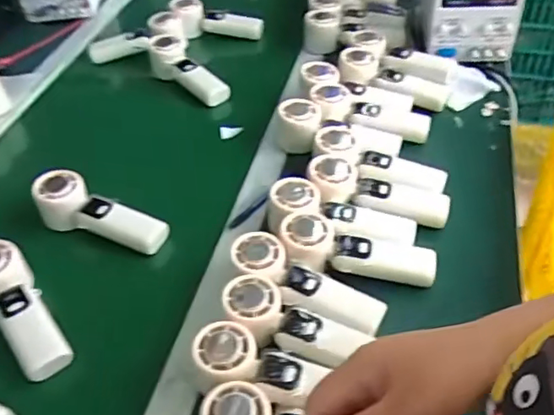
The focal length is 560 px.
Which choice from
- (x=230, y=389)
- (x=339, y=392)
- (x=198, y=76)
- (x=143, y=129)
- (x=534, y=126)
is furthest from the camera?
(x=534, y=126)

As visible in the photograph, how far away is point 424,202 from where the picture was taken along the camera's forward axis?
0.644m

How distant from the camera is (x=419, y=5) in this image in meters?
1.036

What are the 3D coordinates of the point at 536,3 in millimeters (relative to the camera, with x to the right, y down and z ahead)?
(532, -417, 1142)

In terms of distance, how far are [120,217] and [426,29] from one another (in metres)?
0.694

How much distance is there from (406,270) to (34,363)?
1.241 ft

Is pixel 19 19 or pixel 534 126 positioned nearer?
pixel 19 19

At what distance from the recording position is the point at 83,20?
1097 millimetres

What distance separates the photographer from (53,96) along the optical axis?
1079mm

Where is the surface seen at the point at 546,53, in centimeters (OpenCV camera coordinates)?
(58.6, -33.3, 120.6)

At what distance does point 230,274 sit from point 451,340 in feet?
1.191

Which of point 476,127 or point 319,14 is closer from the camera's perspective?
point 476,127

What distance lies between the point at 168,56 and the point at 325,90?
0.928 ft

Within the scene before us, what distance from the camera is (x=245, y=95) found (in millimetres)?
961

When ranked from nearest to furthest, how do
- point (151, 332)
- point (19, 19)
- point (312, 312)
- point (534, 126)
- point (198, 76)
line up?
point (312, 312), point (151, 332), point (198, 76), point (19, 19), point (534, 126)

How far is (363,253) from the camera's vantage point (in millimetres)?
584

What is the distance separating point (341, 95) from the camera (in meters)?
0.766

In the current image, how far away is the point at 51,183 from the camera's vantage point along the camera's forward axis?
66.9 cm

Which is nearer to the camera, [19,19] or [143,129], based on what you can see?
[19,19]

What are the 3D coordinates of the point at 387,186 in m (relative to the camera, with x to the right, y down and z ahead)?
(0.129, -0.025, 0.652)

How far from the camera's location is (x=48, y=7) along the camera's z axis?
1.073 meters

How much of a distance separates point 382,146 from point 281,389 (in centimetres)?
36.0

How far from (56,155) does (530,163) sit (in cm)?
109.9
